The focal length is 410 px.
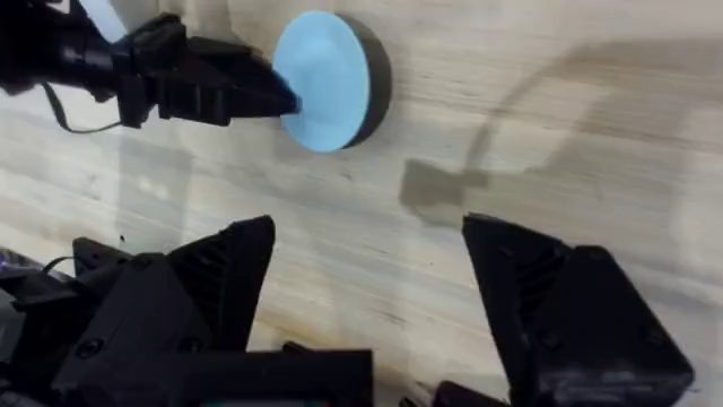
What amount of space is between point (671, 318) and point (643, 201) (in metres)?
0.089

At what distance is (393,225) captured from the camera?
371 millimetres

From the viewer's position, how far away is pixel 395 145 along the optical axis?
353 mm

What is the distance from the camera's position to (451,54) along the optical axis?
0.320m

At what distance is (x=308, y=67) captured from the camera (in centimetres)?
36.1

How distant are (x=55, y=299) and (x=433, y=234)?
1.204 feet

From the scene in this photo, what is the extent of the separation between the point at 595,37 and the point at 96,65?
0.364m

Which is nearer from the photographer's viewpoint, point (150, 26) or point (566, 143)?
point (566, 143)

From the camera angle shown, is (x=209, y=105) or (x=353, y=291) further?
(x=353, y=291)

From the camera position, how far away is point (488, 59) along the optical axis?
310 millimetres

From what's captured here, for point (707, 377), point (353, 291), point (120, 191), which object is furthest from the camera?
point (120, 191)

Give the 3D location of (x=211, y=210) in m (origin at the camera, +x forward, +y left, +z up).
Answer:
(0.452, 0.169, -0.014)

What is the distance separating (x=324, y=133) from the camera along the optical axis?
36.9 centimetres

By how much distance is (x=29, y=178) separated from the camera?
1.865 ft

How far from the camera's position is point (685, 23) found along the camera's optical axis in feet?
0.859

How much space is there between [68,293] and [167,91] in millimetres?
257

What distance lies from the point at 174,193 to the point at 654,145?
455mm

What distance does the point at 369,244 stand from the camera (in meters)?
0.384

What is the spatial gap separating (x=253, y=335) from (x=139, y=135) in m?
0.262

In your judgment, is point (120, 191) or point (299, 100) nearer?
point (299, 100)

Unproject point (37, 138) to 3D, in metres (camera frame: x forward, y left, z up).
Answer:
(0.543, 0.432, 0.078)

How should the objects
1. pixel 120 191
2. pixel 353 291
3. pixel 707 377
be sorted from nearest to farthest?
pixel 707 377
pixel 353 291
pixel 120 191

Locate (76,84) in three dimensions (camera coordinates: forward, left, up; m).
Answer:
(0.330, 0.232, 0.091)
